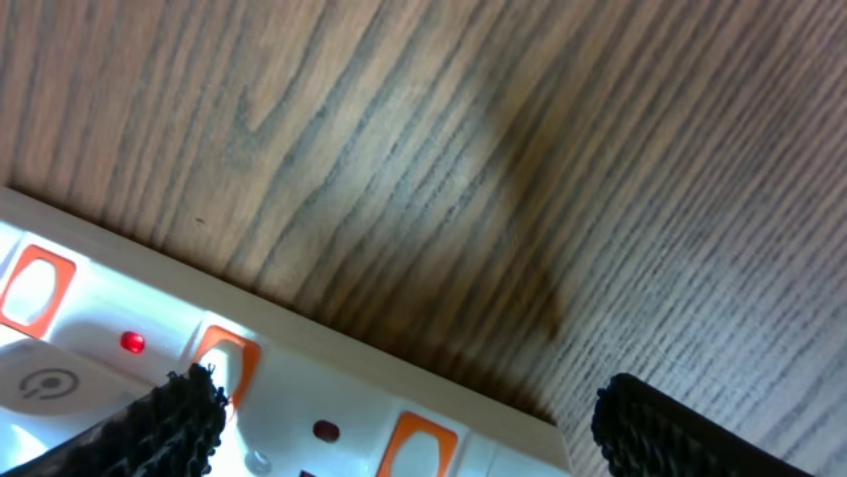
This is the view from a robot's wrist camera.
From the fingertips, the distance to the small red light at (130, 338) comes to 7.6 cm.
